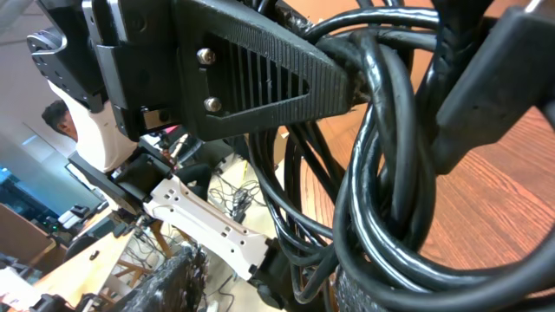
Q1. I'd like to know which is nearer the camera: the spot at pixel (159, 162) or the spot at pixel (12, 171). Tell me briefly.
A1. Going with the spot at pixel (159, 162).

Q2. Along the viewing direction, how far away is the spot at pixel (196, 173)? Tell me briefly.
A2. Roughly 6.6 feet.

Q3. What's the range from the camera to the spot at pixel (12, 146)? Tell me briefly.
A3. Maybe 11.1 feet.

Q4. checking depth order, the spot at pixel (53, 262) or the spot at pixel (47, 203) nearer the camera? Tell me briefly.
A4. That would be the spot at pixel (53, 262).

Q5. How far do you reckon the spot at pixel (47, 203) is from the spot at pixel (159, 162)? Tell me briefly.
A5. It's about 13.9 feet.

